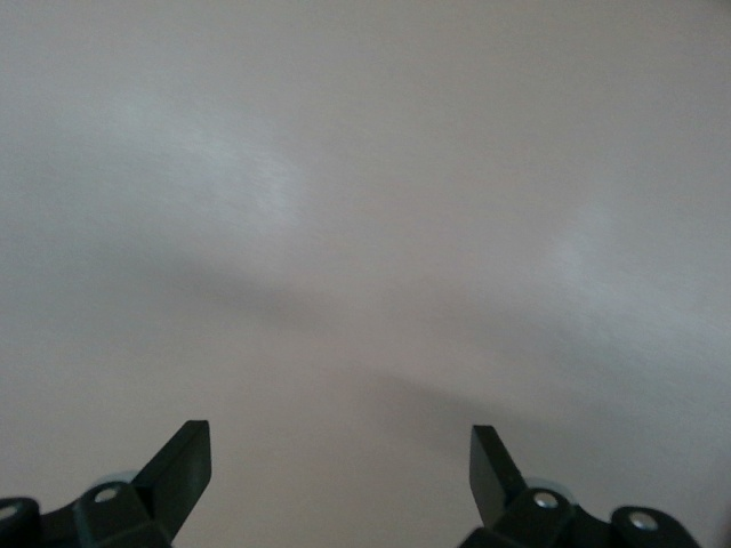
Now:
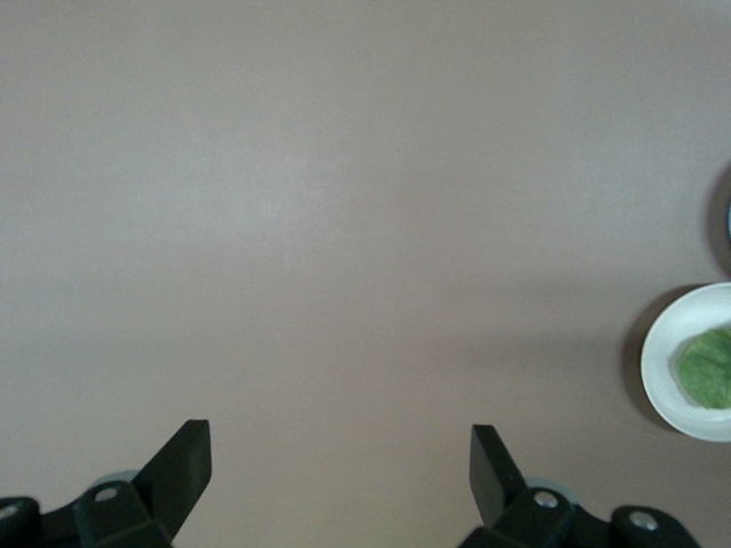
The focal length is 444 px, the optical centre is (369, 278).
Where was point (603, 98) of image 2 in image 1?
[642, 281]
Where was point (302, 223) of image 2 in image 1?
[93, 296]
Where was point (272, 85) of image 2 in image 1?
[117, 54]
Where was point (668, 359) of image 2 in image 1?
out of view
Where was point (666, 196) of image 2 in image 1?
[684, 472]
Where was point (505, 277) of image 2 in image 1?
[385, 502]
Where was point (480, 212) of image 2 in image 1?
[381, 387]
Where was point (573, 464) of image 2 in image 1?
out of view
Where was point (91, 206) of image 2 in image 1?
out of view
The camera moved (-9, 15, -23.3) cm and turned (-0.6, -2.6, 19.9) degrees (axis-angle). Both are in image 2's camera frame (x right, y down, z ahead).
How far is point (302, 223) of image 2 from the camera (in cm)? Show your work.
In image 1: (93, 296)
Lens distortion: small
Corrected for the turn = (93, 296) rotated by (0.6, 2.6, -19.9) degrees = (141, 378)
Shift in x = 141 - 302 = -161 px
Pixels from centre = 141 - 369 = -228 px
Depth = (focal length × move right - pixels from centre × move ahead) / shift = (444 × (-9) - (-228) × (-23.3)) / (-161) = (-3996 - 5312.4) / (-161) = -9308.4 / (-161) = 57.8 cm
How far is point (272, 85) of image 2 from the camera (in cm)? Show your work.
In image 1: (117, 54)
Lens distortion: small
Corrected for the turn = (117, 54) rotated by (0.6, 2.6, -19.9) degrees = (82, 148)
Shift in x = 82 - 272 = -190 px
Pixels from centre = 82 - 369 = -287 px
Depth = (focal length × move right - pixels from centre × move ahead) / shift = (444 × (-9) - (-287) × (-23.3)) / (-190) = (-3996 - 6687.1) / (-190) = -10683.1 / (-190) = 56.2 cm
